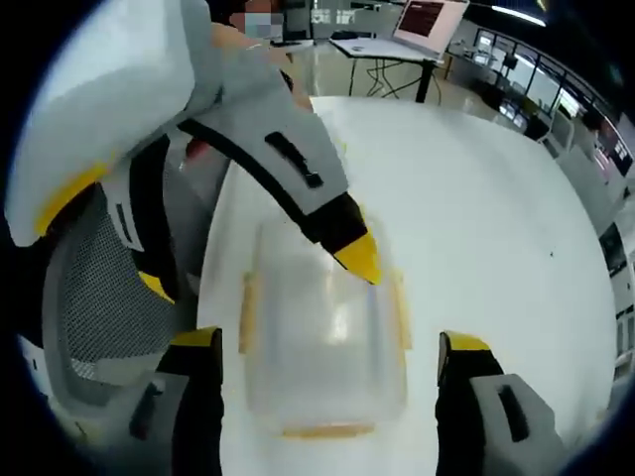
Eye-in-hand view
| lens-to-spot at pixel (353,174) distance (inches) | 12 |
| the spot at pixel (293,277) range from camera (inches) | 9 |
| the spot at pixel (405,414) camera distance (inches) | 6 |
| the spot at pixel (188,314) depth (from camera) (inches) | 9 |
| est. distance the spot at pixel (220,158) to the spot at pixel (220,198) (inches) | 4 |
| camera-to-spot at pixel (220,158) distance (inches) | 13 |
